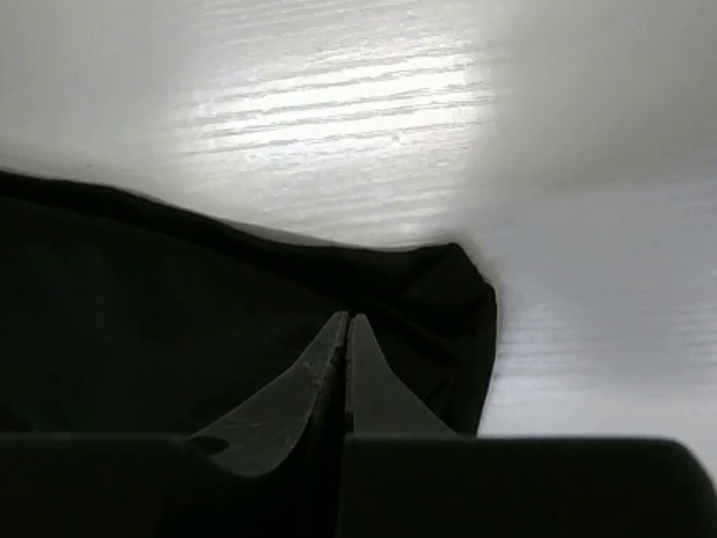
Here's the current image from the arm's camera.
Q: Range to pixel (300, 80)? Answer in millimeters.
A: 172 millimeters or so.
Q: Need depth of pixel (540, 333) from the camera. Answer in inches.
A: 7.0 inches.
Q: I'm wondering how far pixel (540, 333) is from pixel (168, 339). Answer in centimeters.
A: Just about 11.6 centimeters.
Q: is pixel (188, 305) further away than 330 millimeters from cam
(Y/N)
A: N
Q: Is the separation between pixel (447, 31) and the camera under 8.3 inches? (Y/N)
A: Y
